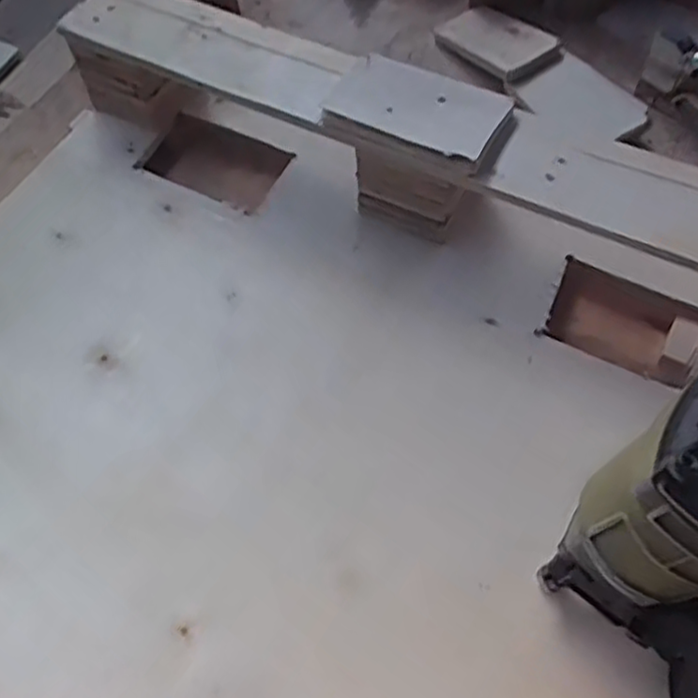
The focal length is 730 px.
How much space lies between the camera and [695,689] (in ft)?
1.439

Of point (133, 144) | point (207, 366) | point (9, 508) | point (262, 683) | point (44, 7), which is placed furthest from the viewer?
point (44, 7)

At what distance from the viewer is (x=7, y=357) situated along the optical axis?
63.2 centimetres

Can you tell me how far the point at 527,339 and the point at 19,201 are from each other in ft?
1.708

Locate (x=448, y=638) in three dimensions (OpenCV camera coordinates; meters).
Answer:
(0.069, 0.201, 0.506)

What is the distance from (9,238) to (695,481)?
0.635 m

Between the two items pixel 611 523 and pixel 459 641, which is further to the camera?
pixel 459 641

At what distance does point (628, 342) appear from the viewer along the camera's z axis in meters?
0.654

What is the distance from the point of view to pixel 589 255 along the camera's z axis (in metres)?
0.641

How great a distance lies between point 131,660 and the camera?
1.678 feet

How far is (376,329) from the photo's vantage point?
25.60 inches

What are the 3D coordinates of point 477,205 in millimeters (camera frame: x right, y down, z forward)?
(106, -119, 605)

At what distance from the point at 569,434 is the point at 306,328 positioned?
0.241m

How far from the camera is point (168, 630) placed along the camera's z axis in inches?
20.49

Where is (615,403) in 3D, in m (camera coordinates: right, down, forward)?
(0.213, 0.044, 0.582)

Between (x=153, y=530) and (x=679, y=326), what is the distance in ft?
1.572

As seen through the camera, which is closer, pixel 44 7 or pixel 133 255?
pixel 133 255

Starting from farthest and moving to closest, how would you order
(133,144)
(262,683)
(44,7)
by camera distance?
1. (44,7)
2. (133,144)
3. (262,683)

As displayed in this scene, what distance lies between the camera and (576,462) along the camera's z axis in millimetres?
558

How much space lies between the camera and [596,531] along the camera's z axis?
39.9 cm

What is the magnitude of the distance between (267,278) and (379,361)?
129 millimetres

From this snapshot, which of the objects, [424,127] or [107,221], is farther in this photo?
[107,221]

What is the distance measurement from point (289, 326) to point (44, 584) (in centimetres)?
28.3
